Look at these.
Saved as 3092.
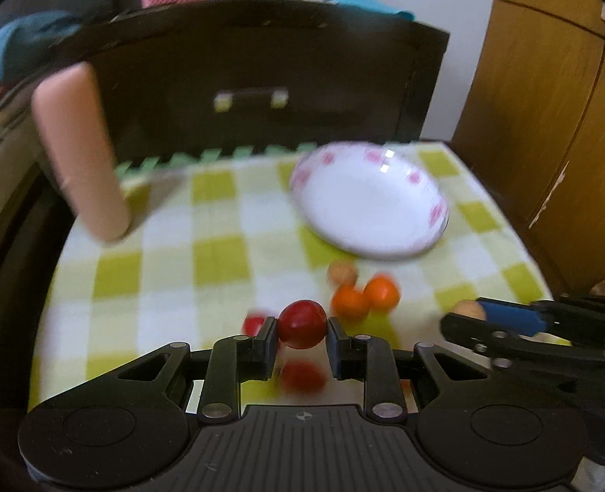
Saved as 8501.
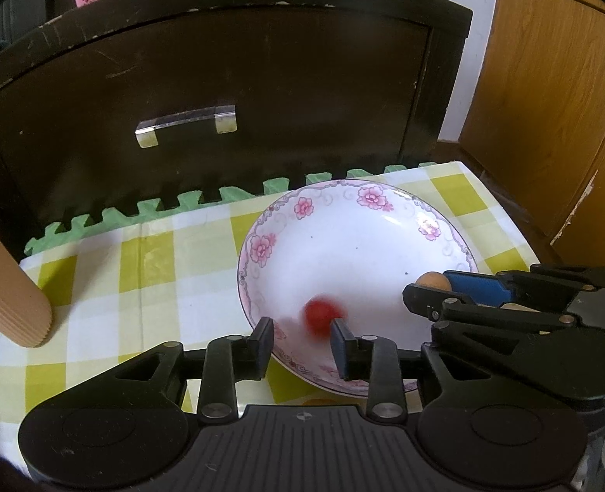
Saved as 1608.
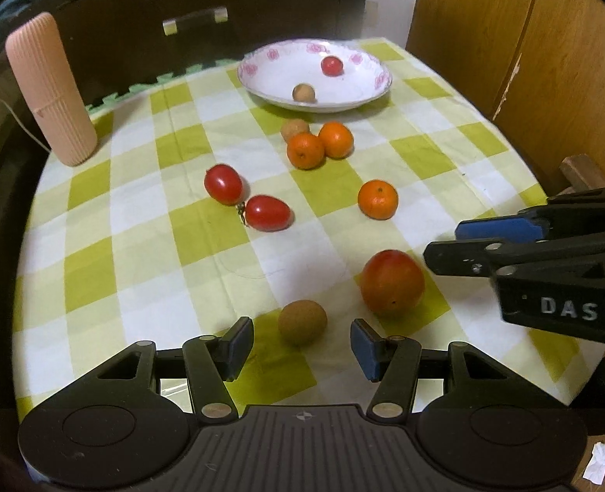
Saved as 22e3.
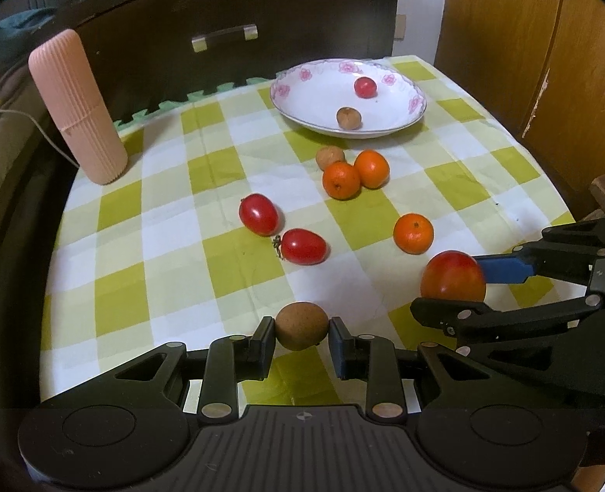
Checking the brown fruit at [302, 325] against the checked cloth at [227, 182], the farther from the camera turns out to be the checked cloth.
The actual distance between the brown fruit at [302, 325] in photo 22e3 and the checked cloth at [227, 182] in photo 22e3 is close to 183 millimetres.
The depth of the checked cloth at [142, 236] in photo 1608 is 215 millimetres.
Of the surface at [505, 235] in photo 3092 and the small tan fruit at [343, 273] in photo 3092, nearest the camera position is the small tan fruit at [343, 273] in photo 3092.
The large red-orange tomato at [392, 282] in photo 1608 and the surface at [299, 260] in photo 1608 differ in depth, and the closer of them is the large red-orange tomato at [392, 282] in photo 1608.
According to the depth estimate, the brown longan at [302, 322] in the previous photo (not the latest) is 168 millimetres from the camera.
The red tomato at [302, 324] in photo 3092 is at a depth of 143 millimetres.
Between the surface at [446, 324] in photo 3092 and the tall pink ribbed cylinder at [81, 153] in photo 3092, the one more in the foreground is the surface at [446, 324] in photo 3092.
